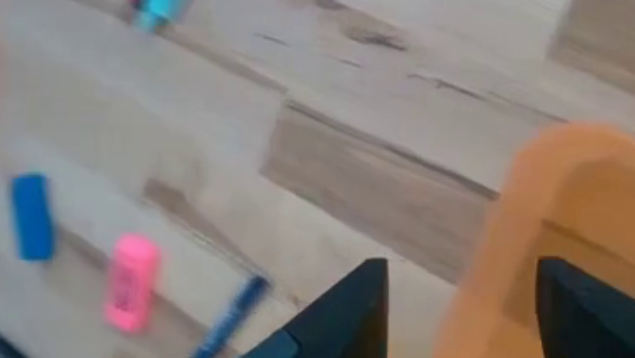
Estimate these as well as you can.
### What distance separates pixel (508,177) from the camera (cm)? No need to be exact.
21 centimetres

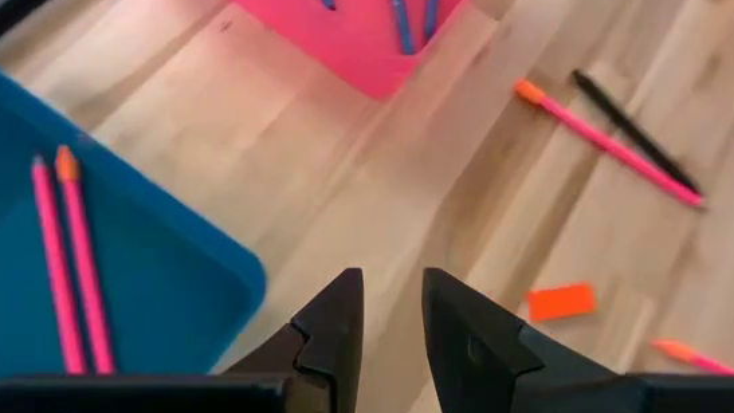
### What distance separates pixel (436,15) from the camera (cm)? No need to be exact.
37 centimetres

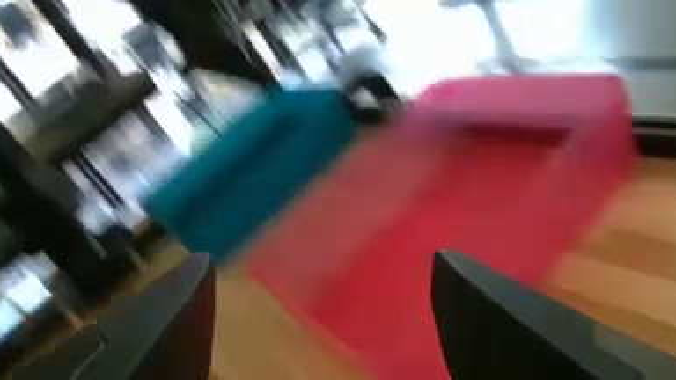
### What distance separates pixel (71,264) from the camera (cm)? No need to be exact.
70 centimetres

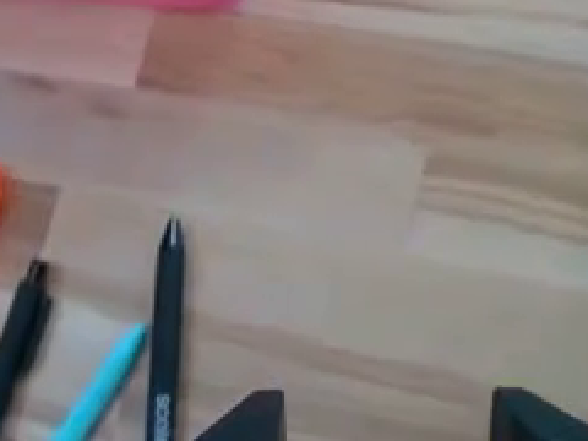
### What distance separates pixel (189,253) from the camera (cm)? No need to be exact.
29 centimetres

